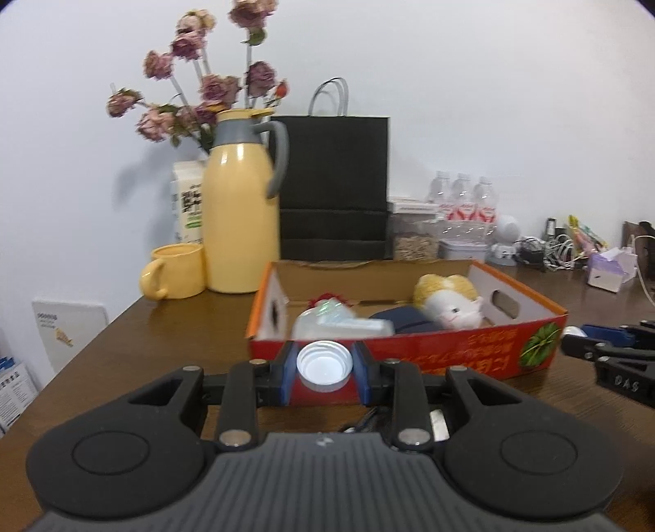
* **sensor-to-red box at column 408, row 348 distance:** 233 millimetres
* **viewer distance to the table at column 172, row 326:** 379 millimetres
* **distance from the table at column 172, row 326 to the red box at column 408, row 348:** 314 millimetres
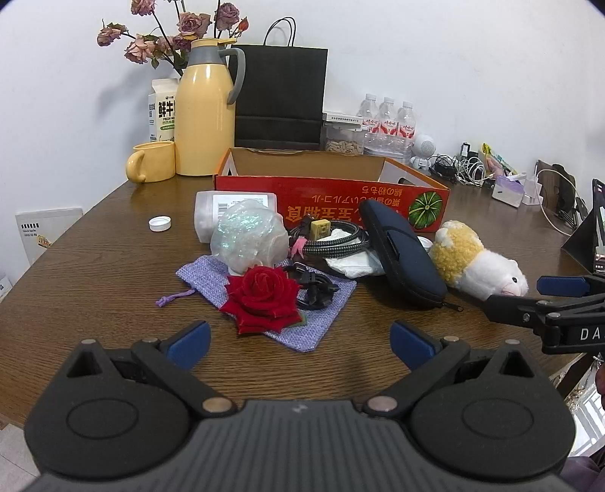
* **sensor-to-point at column 304, row 384 distance:** 167 millimetres
* **viewer distance to the tabletop at column 113, row 265:** 258 millimetres
* **distance from the point at column 405, row 217 to the tabletop at column 113, row 265:** 378 millimetres
